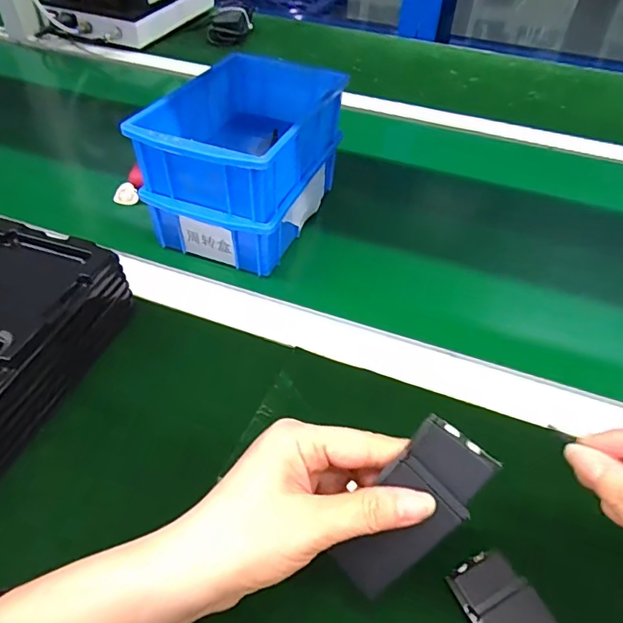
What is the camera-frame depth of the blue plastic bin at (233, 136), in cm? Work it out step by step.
Edges: (120, 129), (338, 129)
Physical span parallel to the image plane ~ 20.8 cm
Span in pixels = 338 - 120 = 218 px
Focal length ~ 490 px
Depth = focal length * physical span / span in pixels = 490 * 20.8 / 218 = 46.8 cm
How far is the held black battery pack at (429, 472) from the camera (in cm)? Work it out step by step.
Edges: (470, 440), (352, 583)
Physical span parallel to the image plane ~ 9.0 cm
Span in pixels = sqrt((470 - 352)**2 + (583 - 440)**2) = 185 px
Depth = focal length * physical span / span in pixels = 490 * 9.0 / 185 = 23.8 cm
